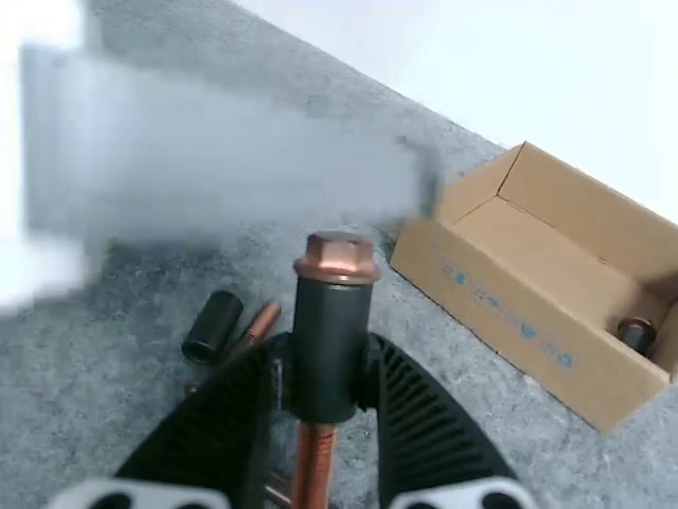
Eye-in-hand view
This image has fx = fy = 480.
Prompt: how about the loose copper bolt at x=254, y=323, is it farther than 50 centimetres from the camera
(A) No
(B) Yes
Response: (A)

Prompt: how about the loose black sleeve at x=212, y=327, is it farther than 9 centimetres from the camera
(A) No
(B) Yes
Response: (B)

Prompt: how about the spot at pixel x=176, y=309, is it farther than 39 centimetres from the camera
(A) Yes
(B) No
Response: (B)

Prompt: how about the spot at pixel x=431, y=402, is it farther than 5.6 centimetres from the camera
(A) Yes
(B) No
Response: (A)

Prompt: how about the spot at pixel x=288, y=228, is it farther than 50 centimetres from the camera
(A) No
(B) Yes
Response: (A)

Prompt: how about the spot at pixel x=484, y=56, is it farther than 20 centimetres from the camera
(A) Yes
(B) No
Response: (A)

